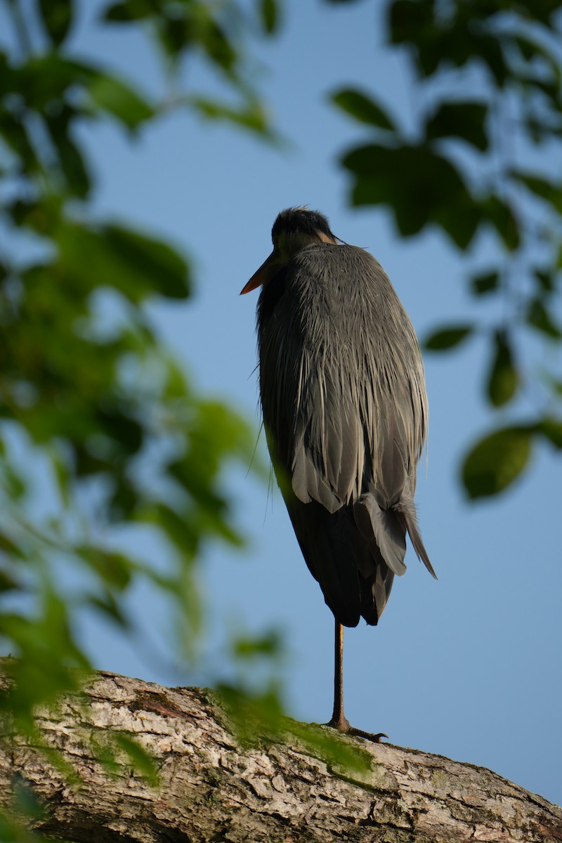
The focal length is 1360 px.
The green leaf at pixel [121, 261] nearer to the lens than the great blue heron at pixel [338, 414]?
yes
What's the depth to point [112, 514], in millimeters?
Point [112, 514] sits 935 millimeters from the camera.
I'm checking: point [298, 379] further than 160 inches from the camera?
no
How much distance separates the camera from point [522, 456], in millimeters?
Point [522, 456] has a depth from the camera of 960 millimeters.
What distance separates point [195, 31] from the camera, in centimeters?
The distance between the lens and point [195, 31] is 97.0 centimeters.
